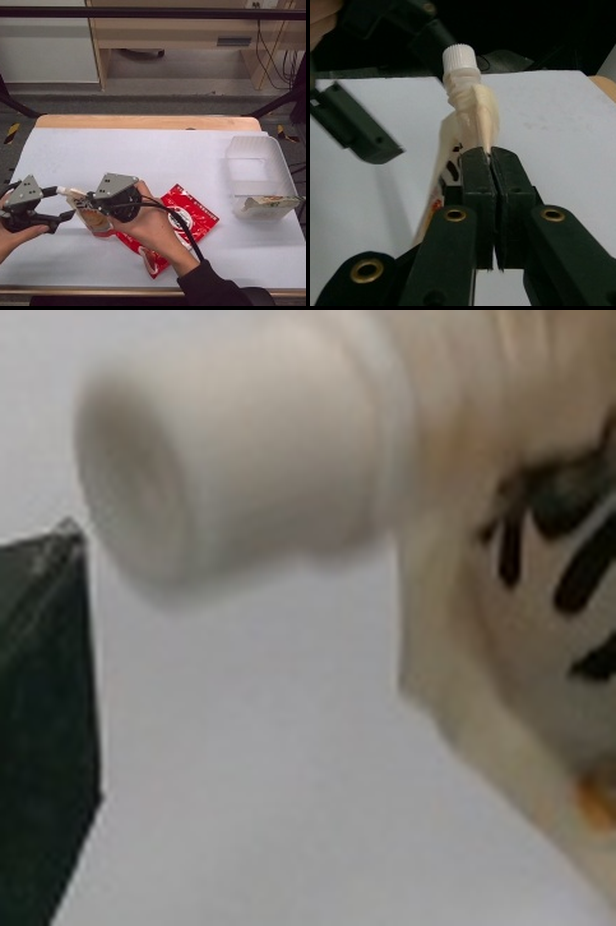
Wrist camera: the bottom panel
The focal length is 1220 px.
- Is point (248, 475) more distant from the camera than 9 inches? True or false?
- False.
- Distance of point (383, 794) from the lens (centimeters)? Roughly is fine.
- Approximately 23 centimeters.
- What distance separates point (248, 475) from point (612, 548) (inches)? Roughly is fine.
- approx 2 inches
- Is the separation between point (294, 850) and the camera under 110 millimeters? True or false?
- False.
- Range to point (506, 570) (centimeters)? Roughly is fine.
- The depth is 12 centimeters.
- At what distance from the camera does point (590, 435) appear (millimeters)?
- Somewhere near 112 millimeters.
